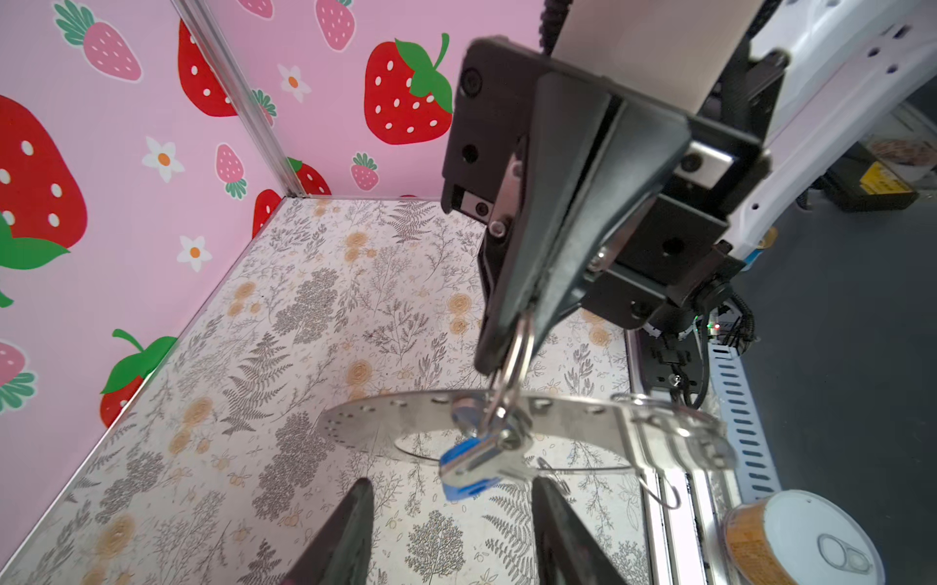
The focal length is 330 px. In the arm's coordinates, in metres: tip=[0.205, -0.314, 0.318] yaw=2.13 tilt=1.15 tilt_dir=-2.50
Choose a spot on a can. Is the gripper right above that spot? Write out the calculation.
Can: at (795, 541)
Spot straight below the gripper: (503, 561)
Gap right in the picture ~ 0.240 m
Gap up in the picture ~ 0.006 m
Picture right, in the arm's axes = (cos(yaw), sin(yaw)) = (cos(2.13), sin(2.13)) = (-0.531, 0.848)
Picture up, in the arm's axes = (-sin(yaw), cos(yaw)) = (-0.848, -0.531)
Move = gap right * picture right + gap up * picture up = 0.240 * (-0.531, 0.848) + 0.006 * (-0.848, -0.531) = (-0.133, 0.200) m
Goal = tip + move = (0.205, -0.314) + (-0.133, 0.200) = (0.072, -0.114) m
Distance to move = sqrt((-0.133)**2 + 0.200**2) = 0.240 m
Lined up (within 0.02 m)? 0.240 >= 0.02, so no
